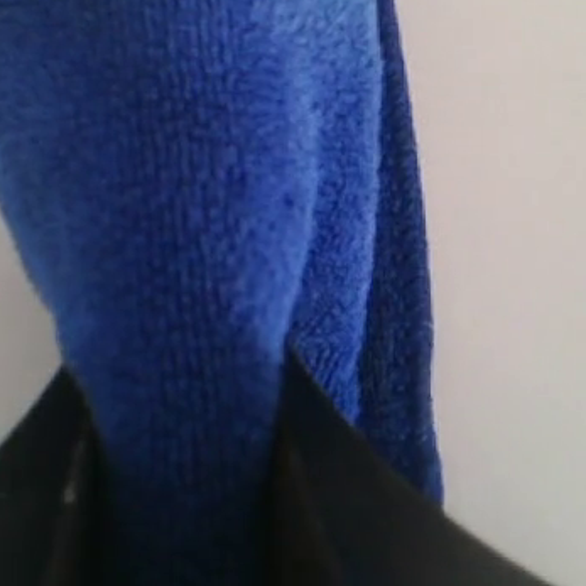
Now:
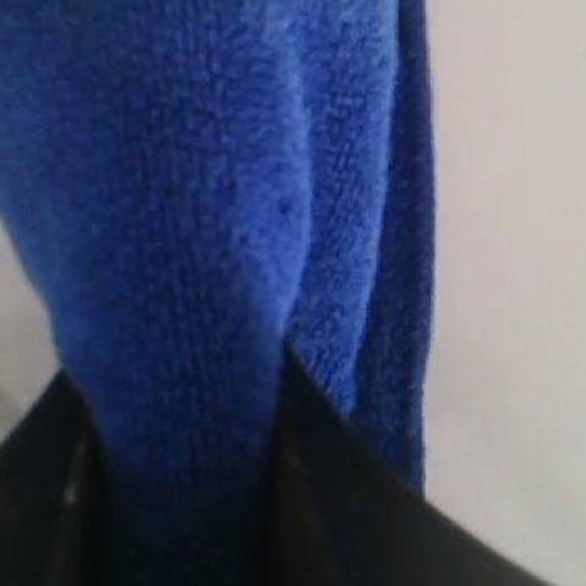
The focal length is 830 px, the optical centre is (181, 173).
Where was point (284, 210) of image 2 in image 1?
moved
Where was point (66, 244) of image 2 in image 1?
moved
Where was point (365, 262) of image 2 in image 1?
moved
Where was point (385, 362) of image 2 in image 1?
moved
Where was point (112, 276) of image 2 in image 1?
moved
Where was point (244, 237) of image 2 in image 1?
moved
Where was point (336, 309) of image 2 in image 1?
moved
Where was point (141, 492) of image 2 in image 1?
moved
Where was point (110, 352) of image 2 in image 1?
moved
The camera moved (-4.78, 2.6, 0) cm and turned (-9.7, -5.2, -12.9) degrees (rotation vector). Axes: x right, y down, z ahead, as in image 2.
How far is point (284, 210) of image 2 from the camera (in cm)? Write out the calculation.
In image 1: it moved, so can't triangulate
Depth ≈ 9.3 cm
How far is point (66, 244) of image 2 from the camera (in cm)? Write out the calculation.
In image 1: it moved, so can't triangulate
Depth ≈ 9.1 cm
